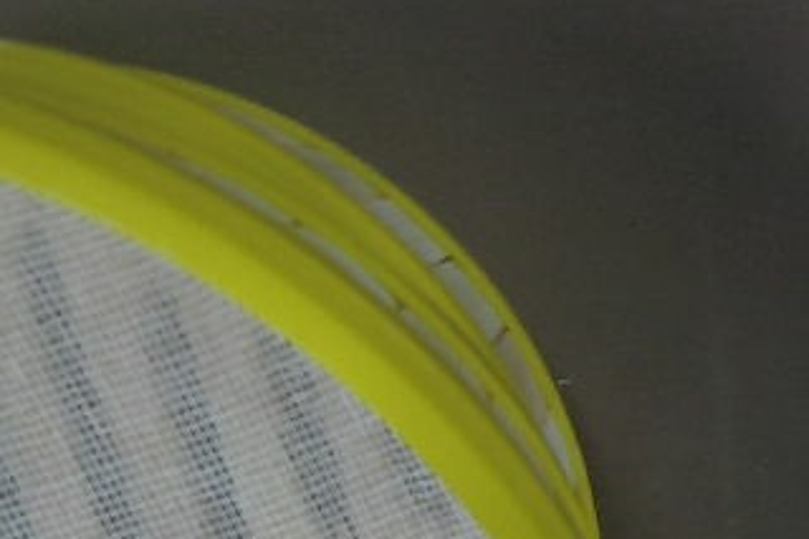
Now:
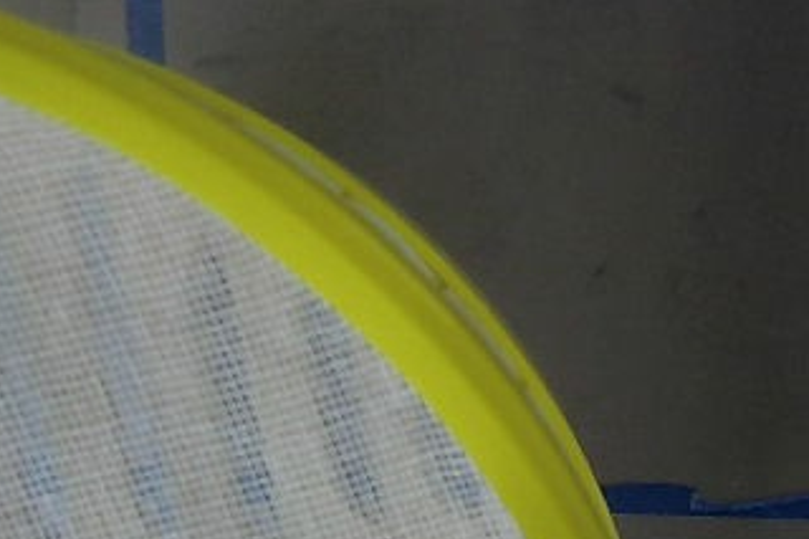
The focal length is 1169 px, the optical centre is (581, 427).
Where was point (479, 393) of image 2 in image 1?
moved
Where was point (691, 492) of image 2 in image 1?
out of view
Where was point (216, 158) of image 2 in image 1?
moved
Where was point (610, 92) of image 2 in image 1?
out of view
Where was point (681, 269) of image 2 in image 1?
out of view
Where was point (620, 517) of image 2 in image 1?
out of view
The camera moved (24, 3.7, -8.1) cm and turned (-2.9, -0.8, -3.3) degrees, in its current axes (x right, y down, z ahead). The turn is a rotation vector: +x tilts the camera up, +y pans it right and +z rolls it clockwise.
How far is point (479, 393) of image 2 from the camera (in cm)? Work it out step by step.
In image 1: it moved, so can't triangulate
Depth ≈ 11.9 cm
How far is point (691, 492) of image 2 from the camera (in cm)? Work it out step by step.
In image 1: out of view, so can't triangulate
Depth ≈ 34.5 cm
